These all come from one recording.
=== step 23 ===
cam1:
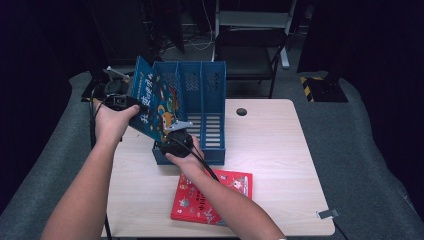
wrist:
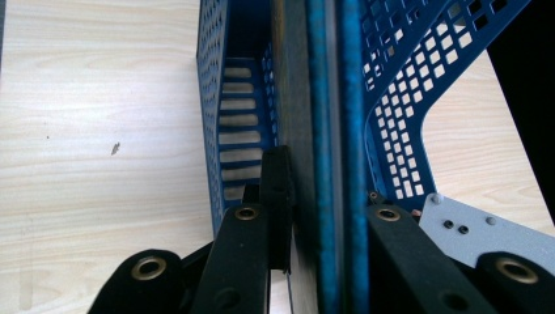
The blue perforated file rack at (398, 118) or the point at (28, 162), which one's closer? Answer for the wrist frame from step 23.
the point at (28, 162)

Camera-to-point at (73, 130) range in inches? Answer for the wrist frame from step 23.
12.4 inches

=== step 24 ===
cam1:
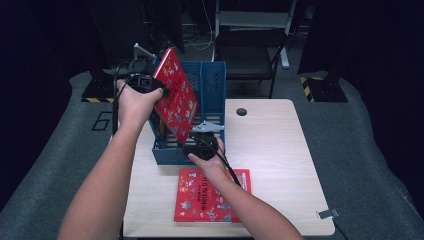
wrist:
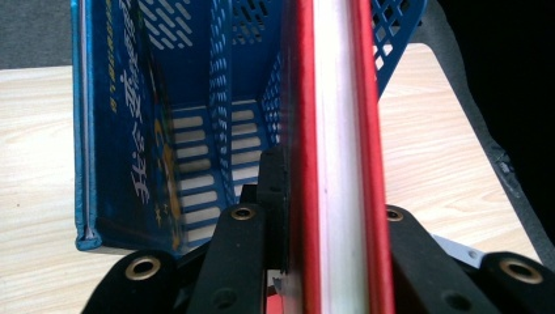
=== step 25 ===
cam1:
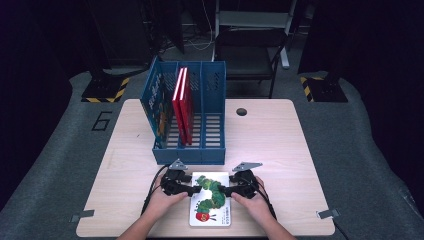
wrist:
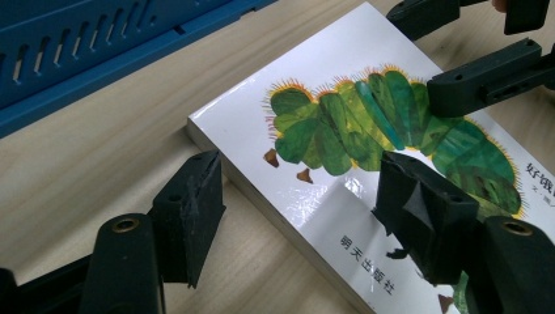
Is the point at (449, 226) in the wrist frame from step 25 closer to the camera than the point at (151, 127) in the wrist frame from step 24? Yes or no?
yes

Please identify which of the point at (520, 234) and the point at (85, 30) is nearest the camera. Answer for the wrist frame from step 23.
the point at (520, 234)

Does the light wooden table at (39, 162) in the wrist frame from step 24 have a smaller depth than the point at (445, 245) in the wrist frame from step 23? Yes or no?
no

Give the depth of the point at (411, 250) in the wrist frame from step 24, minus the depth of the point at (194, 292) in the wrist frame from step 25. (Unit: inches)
-1.2 inches

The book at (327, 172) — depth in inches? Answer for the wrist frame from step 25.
4.4 inches

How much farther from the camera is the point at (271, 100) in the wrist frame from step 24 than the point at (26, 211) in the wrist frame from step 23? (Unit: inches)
4.6 inches

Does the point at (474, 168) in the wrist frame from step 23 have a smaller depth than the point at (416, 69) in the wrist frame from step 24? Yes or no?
yes

